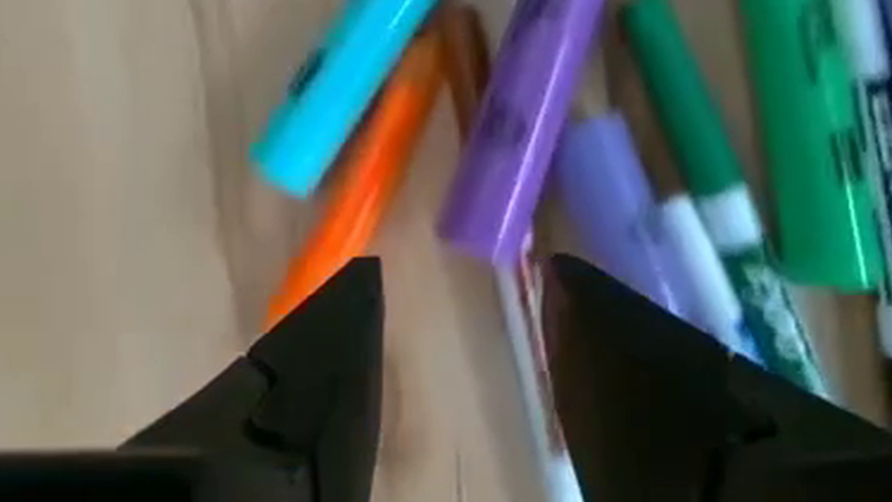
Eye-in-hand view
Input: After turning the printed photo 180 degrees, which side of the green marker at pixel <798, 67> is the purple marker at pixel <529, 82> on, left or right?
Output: right
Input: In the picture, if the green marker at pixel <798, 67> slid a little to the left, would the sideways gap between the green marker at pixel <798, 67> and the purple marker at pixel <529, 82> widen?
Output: no
